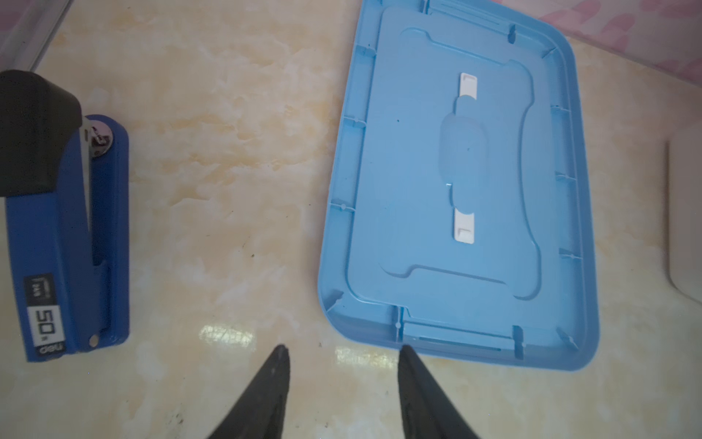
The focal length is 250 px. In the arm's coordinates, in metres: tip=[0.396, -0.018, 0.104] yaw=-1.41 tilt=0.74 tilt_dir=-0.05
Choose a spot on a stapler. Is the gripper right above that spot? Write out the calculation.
Stapler: at (68, 235)
Where the gripper would land: (315, 325)
Error right in the image ≈ -0.141 m
Error up in the image ≈ 0.051 m
Image right, in the arm's axes = (cos(yaw), sin(yaw)) = (cos(-1.41), sin(-1.41)) = (0.160, -0.987)
Image up, in the arm's axes = (-sin(yaw), cos(yaw)) = (0.987, 0.160)
Move = error right × image right + error up × image up = -0.141 × (0.160, -0.987) + 0.051 × (0.987, 0.160) = (0.028, 0.147) m
Goal = tip + move = (0.396, -0.018) + (0.028, 0.147) = (0.424, 0.129) m
Distance to move = √(0.028² + 0.147²) = 0.150 m
Lined up (within 0.02 m)? 0.150 ≥ 0.02, so no
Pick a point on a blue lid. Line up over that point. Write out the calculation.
Blue lid: at (418, 171)
Where the gripper would land: (315, 325)
Error right in the image ≈ 0.089 m
Error up in the image ≈ 0.119 m
Image right, in the arm's axes = (cos(yaw), sin(yaw)) = (cos(-1.41), sin(-1.41)) = (0.160, -0.987)
Image up, in the arm's axes = (-sin(yaw), cos(yaw)) = (0.987, 0.160)
Move = error right × image right + error up × image up = 0.089 × (0.160, -0.987) + 0.119 × (0.987, 0.160) = (0.132, -0.069) m
Goal = tip + move = (0.396, -0.018) + (0.132, -0.069) = (0.528, -0.087) m
Distance to move = √(0.132² + (-0.069)²) = 0.149 m
Already lined up (within 0.02 m)? 0.149 ≥ 0.02, so no
